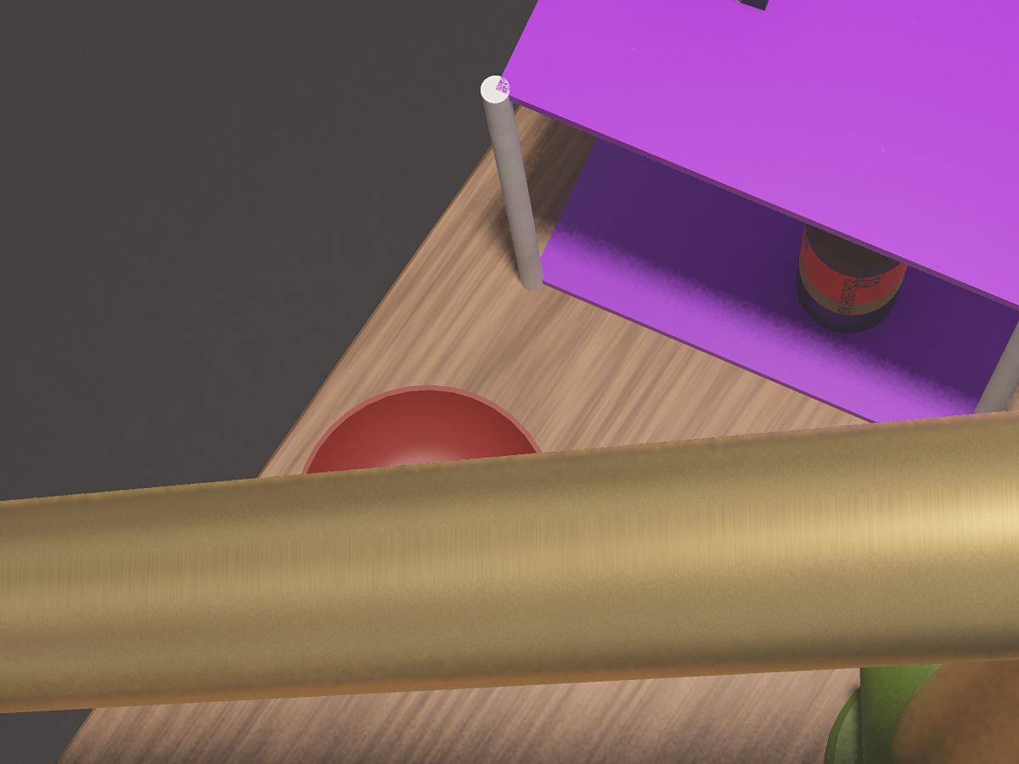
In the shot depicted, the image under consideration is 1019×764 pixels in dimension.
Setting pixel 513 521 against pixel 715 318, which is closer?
pixel 513 521

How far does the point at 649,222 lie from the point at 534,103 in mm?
318

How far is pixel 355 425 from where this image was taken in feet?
4.801

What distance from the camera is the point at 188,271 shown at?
239.5 centimetres

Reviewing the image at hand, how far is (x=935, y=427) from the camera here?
0.713 metres

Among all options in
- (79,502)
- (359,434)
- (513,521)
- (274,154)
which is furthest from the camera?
(274,154)

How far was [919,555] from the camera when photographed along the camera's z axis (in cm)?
69.3

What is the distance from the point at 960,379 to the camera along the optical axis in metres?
1.467

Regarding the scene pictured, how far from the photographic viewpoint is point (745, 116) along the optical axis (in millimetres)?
1185

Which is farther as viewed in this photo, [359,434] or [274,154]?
[274,154]

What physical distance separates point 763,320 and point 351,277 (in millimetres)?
951

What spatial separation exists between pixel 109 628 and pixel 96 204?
166.8 centimetres

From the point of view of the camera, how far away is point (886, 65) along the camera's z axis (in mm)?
1187

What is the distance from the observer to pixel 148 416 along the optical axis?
2363 mm

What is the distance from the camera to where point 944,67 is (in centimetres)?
118.5

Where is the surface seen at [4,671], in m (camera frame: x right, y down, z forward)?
(-0.161, 0.092, 0.810)

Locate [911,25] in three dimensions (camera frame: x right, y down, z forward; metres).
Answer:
(0.189, -0.168, 1.191)

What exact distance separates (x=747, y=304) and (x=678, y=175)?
89 mm

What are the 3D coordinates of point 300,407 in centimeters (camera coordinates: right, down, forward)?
(-19.4, 2.4, 235.6)

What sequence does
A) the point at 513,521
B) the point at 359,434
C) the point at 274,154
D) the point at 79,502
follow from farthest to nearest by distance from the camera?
the point at 274,154 → the point at 359,434 → the point at 79,502 → the point at 513,521

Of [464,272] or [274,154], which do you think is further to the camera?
[274,154]

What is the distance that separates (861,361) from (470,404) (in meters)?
0.228

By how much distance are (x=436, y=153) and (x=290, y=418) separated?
29.0 centimetres
